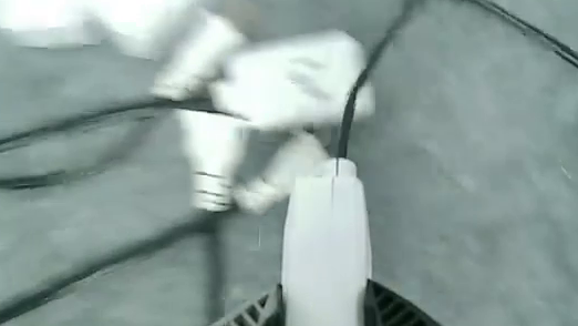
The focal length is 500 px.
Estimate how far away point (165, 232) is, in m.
0.20
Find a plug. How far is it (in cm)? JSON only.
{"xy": [214, 138], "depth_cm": 20.2}
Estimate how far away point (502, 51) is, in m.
0.23
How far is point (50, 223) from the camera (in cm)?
20.1
